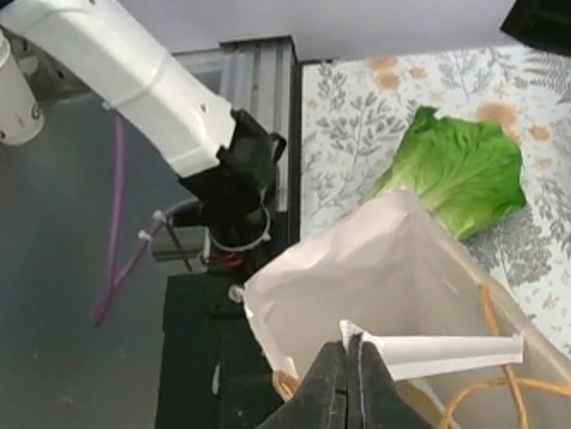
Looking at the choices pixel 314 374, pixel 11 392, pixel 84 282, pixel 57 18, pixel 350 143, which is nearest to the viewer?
pixel 314 374

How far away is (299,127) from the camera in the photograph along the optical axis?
0.814 m

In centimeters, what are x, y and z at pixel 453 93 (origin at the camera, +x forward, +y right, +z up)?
(80.2, 20.1, 14.4)

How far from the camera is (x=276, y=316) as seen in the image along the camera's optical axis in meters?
0.396

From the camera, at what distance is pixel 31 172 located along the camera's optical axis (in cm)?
84.9

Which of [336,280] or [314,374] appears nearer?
[314,374]

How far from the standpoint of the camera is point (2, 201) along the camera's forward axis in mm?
827

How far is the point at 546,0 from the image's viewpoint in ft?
1.109

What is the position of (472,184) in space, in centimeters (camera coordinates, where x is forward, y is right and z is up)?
(61.6, 17.4, 2.8)

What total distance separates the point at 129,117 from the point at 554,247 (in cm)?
41.7

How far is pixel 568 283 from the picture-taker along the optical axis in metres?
0.622

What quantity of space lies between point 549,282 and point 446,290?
27.1 centimetres

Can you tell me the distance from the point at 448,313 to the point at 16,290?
0.506 metres

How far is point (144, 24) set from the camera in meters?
0.901

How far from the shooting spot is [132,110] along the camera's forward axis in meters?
0.563

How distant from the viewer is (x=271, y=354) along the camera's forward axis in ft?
1.120

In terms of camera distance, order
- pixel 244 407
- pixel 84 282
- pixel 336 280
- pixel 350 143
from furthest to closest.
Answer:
pixel 350 143, pixel 84 282, pixel 244 407, pixel 336 280

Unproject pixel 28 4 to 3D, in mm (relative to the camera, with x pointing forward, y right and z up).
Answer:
(483, -171, 140)

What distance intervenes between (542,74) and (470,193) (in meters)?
0.269

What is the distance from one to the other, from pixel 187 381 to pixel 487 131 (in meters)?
0.370

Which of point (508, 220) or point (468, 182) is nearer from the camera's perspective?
point (468, 182)

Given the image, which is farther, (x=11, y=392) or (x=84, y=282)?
(x=84, y=282)

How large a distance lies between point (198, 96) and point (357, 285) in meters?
0.246
